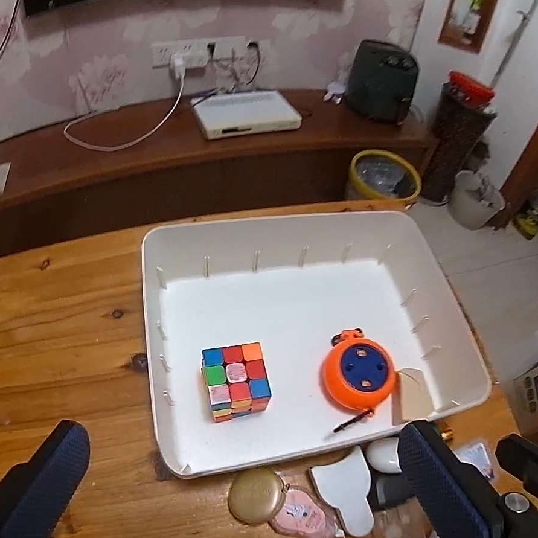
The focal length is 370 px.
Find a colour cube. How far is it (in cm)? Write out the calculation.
Location: (233, 373)
Endpoints: (206, 387), (266, 373)
Size in the image = √((266 − 206)² + (387 − 373)²) = 62 px
True size ≈ 5.4 cm
Depth = focal length × true size / size in the image = 370 × 5.4 / 62 = 32.2 cm
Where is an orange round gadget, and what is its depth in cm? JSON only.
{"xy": [358, 368], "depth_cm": 35.5}
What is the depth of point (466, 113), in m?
1.063
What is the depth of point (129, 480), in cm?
32.2
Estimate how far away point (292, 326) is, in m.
0.414
